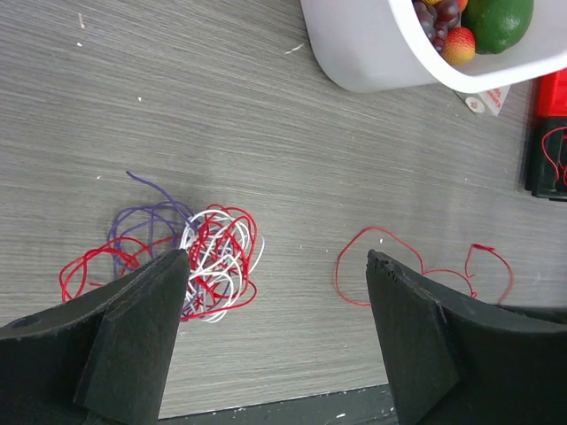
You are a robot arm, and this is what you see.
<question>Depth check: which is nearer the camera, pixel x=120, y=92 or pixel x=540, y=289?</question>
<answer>Pixel x=120, y=92</answer>
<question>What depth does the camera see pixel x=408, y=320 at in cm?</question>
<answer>10.0 cm</answer>
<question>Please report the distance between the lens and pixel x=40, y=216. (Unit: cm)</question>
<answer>26.3 cm</answer>
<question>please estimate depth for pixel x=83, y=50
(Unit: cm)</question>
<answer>26.4 cm</answer>
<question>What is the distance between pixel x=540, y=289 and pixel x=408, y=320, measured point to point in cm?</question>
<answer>68.0 cm</answer>
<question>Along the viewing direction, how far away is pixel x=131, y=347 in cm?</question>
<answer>9.2 cm</answer>
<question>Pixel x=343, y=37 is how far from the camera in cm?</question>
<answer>29.2 cm</answer>
